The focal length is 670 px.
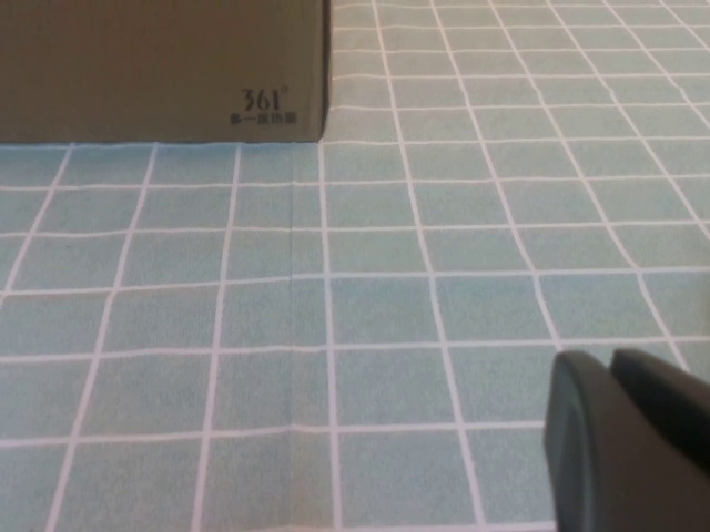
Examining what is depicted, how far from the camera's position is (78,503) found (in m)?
0.236

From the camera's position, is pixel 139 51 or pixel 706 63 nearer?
pixel 139 51

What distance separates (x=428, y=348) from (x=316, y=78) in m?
0.174

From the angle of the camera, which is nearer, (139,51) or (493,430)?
(493,430)

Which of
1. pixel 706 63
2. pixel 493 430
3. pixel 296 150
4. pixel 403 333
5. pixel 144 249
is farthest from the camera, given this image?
pixel 706 63

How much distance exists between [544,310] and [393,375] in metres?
0.080

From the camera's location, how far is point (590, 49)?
508 millimetres

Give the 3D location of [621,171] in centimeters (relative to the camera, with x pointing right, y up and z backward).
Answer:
(15.6, 6.3, -39.2)

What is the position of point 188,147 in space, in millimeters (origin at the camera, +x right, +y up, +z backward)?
(-97, 79, -400)

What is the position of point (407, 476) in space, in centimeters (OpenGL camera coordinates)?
(2.0, -7.2, -24.6)

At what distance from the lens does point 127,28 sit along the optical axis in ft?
1.141

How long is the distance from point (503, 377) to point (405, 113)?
0.216m

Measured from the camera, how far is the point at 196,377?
0.906 feet

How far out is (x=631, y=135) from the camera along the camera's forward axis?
421mm

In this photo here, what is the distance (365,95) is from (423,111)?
4.2 centimetres

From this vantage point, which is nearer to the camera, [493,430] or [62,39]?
[493,430]

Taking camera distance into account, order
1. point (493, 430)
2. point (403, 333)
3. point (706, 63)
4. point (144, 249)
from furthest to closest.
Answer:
point (706, 63) > point (144, 249) > point (403, 333) > point (493, 430)

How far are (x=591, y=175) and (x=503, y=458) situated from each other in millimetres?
202

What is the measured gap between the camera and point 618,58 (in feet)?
1.635

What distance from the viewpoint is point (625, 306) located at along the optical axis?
0.312 m

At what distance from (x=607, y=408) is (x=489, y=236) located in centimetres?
26.1

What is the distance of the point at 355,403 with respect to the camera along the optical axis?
0.268 meters

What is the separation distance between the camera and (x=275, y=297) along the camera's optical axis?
310mm
